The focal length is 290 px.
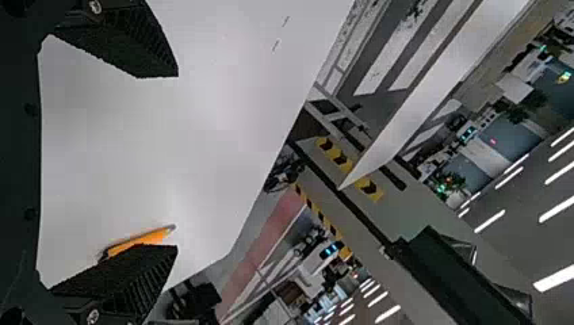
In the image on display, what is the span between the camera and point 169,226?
60.2 centimetres

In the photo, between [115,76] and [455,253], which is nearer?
[115,76]

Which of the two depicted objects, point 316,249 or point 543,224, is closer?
point 543,224

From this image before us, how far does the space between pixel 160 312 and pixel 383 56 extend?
3546 millimetres

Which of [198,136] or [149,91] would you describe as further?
[198,136]

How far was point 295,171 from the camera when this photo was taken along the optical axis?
293.5 cm

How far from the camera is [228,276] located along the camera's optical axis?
4.760 meters

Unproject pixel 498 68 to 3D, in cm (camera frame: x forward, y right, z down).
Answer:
(626.7, 456.1, -200.2)

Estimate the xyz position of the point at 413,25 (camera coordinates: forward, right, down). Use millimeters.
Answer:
(2360, 1023, -1103)

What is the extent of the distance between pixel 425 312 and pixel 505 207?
22.416 feet

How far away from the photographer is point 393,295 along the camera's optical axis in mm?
2650

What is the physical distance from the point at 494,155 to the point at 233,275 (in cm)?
1183.6

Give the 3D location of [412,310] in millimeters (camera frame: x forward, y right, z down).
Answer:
(2544, 1092, 1309)

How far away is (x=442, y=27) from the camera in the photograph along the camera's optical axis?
2743 millimetres

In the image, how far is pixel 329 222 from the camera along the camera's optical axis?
9.718 ft

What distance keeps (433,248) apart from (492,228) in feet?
22.242

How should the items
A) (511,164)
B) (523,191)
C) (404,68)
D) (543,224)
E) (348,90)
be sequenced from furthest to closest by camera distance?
(511,164) → (523,191) → (543,224) → (404,68) → (348,90)

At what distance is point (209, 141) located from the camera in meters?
0.489

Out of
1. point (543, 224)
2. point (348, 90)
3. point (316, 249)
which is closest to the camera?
point (348, 90)

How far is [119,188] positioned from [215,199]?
24.7 cm

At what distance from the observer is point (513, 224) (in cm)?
614.0

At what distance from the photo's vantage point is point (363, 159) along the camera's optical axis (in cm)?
132.7

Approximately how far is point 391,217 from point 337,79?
1.310 m
